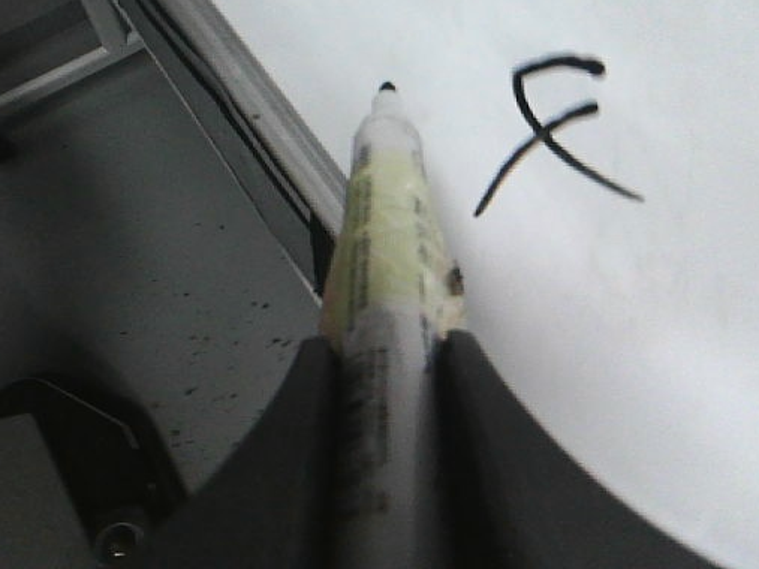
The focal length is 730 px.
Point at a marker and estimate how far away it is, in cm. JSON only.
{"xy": [394, 292], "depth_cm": 11.8}
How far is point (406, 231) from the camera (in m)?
0.131
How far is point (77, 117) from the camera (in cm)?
119.9
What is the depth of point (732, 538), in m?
0.218
